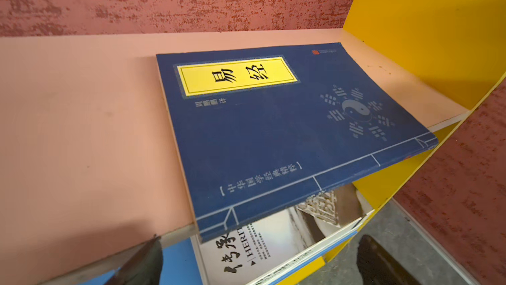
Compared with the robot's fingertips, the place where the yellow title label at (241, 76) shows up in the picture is higher.
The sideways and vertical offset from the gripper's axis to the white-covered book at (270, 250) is 1.4 centimetres right and 18.6 centimetres down.
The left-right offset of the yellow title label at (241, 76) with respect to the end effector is 1.5 centimetres left.
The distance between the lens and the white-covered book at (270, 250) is 29.3 centimetres.
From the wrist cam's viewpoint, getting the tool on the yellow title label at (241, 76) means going up.
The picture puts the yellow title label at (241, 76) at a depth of 17.8 centimetres.
